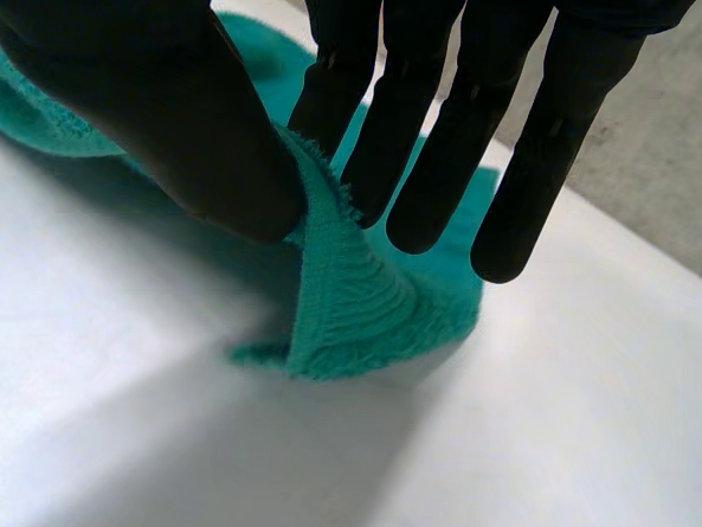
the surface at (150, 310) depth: 17 centimetres
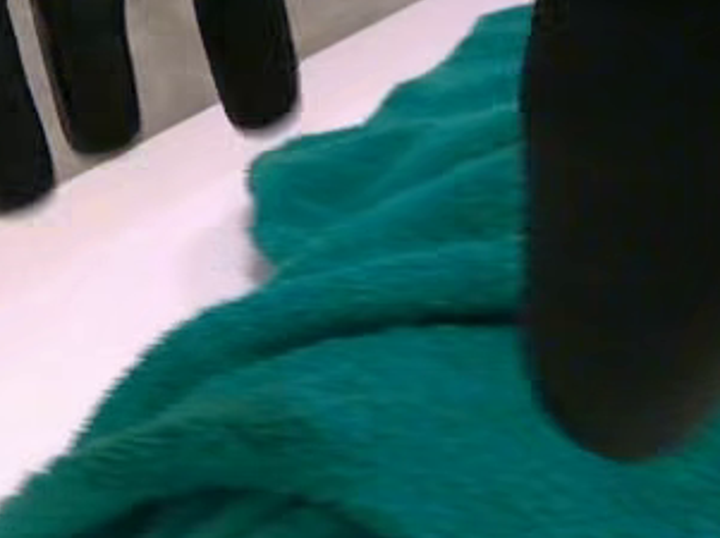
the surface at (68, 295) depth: 45 centimetres
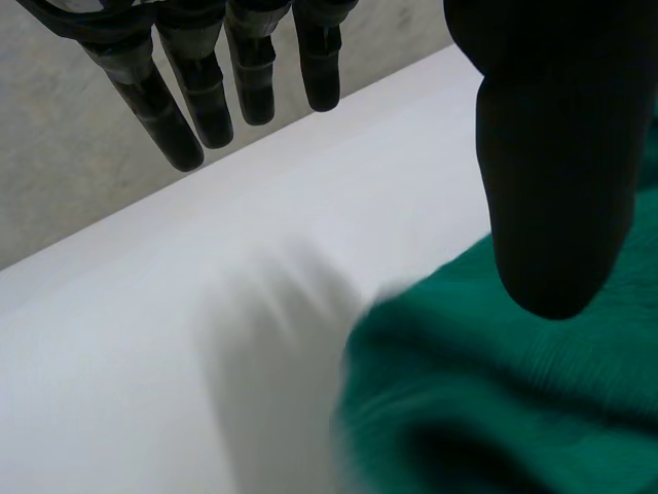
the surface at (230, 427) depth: 22 centimetres
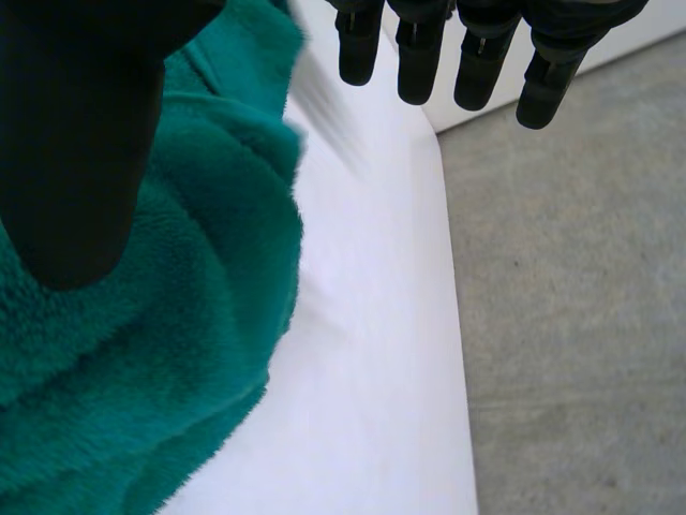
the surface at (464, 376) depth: 62 centimetres
